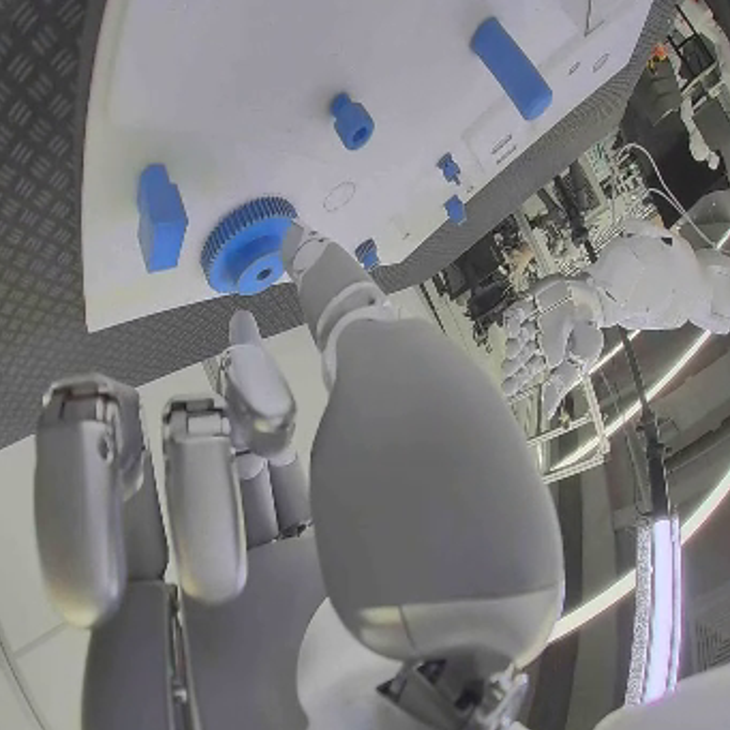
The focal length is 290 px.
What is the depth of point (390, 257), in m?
0.38
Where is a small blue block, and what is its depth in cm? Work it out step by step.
Position in the image: (161, 213)
Edges: (160, 165), (165, 267)
Size in pixels = √((165 - 160)² + (267 - 165)²) = 102 px
True size ≈ 3.1 cm
Depth = focal length × true size / size in pixels = 290 × 3.1 / 102 = 8.8 cm
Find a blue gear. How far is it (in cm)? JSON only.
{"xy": [242, 251], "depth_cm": 14.4}
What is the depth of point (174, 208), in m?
0.08
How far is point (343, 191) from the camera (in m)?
0.18
